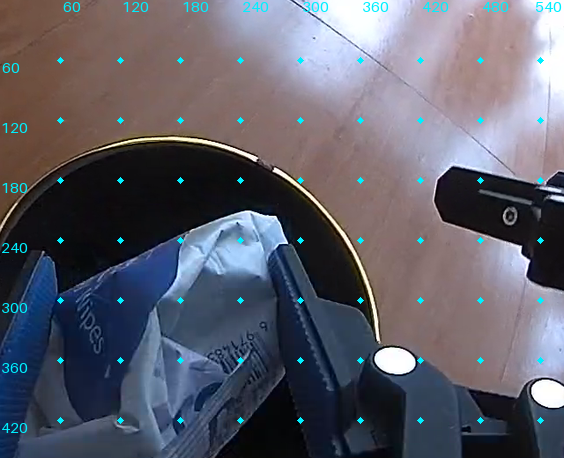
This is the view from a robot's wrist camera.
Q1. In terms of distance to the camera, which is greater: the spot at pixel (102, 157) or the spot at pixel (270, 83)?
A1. the spot at pixel (270, 83)

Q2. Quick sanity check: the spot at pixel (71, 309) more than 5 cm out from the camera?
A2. yep

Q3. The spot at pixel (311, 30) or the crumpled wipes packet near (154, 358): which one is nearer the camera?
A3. the crumpled wipes packet near (154, 358)

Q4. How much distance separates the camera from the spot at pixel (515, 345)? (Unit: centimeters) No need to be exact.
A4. approximately 76 cm

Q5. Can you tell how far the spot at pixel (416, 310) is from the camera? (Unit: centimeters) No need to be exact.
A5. approximately 70 cm

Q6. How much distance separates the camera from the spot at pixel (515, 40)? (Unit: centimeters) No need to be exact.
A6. approximately 121 cm

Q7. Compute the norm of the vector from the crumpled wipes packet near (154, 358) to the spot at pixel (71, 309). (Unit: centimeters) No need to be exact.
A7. approximately 2 cm

